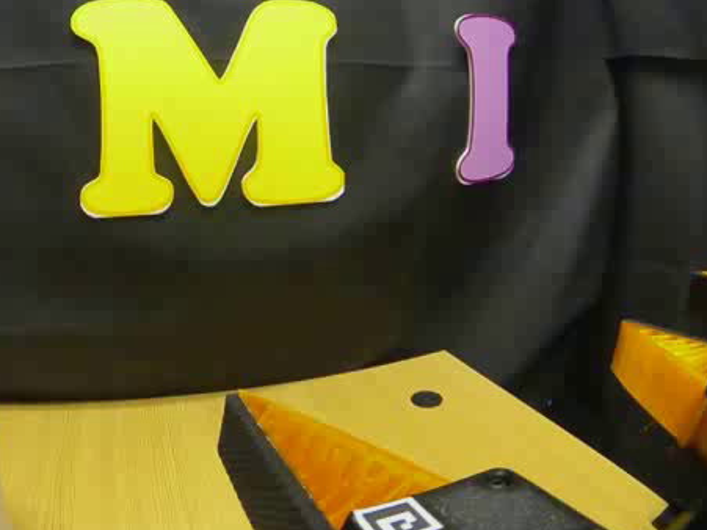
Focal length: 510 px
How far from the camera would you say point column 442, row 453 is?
63.8 cm
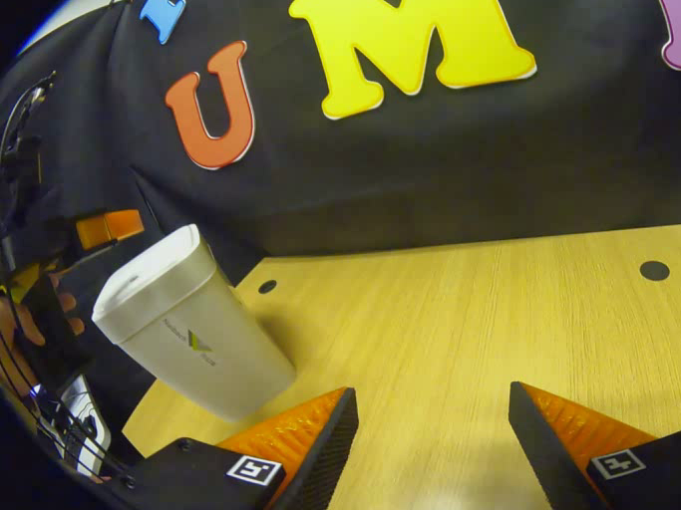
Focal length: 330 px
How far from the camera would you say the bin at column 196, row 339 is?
39.7 cm
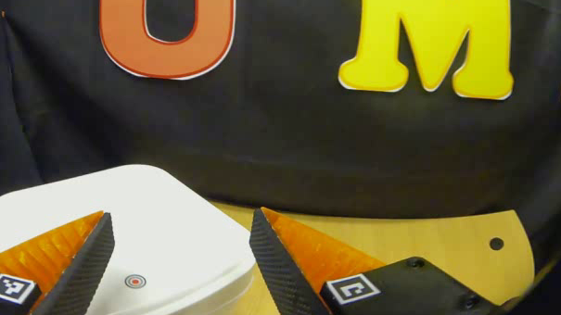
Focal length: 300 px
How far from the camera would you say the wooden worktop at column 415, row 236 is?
58.3 cm
